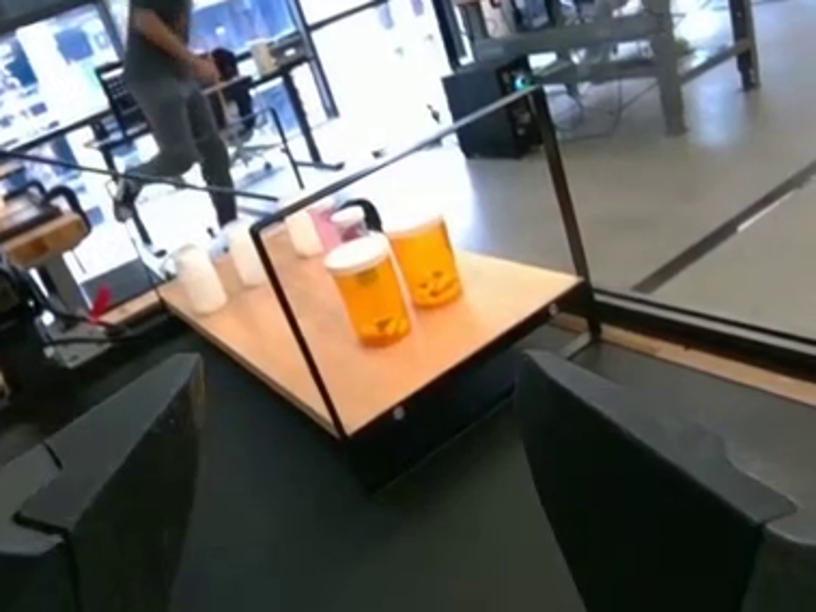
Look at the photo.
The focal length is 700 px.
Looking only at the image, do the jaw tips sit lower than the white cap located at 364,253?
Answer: Yes.
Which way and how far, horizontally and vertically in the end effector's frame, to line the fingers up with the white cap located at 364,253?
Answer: It's 2.5 cm to the right and 10.3 cm down.
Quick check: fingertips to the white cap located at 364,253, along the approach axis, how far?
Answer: Roughly 35.7 cm ahead of the tips.
